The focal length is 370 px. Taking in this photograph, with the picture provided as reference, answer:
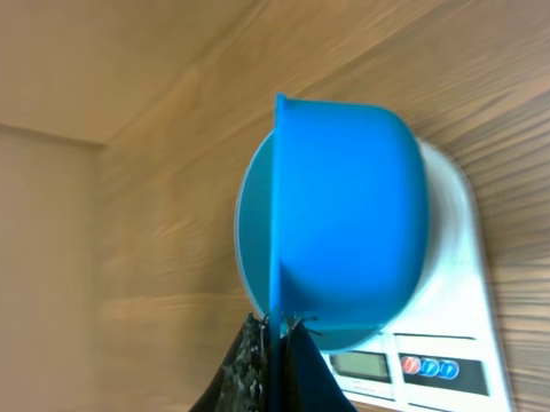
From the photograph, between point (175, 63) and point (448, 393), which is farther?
point (175, 63)

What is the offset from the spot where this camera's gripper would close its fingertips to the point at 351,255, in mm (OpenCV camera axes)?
(19, -21, 5)

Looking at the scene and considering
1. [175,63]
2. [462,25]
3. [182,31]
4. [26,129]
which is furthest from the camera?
[26,129]

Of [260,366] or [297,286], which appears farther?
[297,286]

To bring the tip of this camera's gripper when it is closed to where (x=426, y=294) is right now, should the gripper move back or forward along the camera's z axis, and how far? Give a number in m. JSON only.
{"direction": "forward", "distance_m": 0.177}

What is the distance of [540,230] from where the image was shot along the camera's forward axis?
0.241m

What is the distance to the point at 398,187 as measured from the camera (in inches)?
4.05

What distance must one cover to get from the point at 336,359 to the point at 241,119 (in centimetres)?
31.7

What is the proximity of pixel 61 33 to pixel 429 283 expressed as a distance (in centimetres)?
57.1

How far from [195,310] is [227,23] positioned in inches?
16.40

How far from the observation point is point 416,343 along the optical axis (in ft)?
0.911

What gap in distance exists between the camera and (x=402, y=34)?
1.069ft

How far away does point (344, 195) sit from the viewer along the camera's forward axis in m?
0.101

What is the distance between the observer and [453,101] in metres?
0.289

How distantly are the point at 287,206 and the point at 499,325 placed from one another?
0.235 metres

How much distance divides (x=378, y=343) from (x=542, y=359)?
0.112m

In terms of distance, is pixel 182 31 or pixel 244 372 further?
pixel 182 31

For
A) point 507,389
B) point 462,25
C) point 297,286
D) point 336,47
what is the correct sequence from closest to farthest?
point 297,286, point 507,389, point 462,25, point 336,47

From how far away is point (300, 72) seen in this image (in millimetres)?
418

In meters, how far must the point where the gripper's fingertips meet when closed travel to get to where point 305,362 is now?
0.026

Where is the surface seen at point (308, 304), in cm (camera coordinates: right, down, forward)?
(0.9, 2.7, 10.0)

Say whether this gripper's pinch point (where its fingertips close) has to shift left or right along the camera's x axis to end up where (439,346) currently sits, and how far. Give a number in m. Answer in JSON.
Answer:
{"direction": "right", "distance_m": 0.117}

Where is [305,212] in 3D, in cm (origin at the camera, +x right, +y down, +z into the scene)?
(0.8, 0.2, 9.9)

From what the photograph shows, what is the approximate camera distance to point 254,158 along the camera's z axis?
0.994 feet

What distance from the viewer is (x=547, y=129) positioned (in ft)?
0.793

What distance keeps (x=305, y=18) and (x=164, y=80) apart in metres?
0.326

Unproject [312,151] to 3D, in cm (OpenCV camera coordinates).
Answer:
(1.1, -1.5, 10.5)
